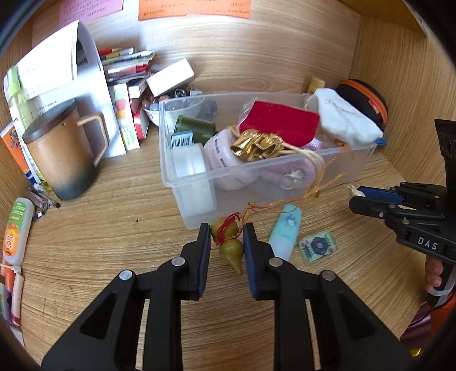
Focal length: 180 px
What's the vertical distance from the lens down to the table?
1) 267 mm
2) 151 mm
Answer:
2) 151 mm
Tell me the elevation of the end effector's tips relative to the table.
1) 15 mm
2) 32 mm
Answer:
2) 32 mm
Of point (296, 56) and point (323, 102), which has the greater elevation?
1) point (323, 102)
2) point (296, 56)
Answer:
2) point (296, 56)
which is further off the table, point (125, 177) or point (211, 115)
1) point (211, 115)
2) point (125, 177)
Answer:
1) point (211, 115)
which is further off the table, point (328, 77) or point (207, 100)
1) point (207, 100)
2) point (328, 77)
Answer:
2) point (328, 77)
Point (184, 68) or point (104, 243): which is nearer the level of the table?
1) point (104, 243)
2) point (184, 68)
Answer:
1) point (104, 243)
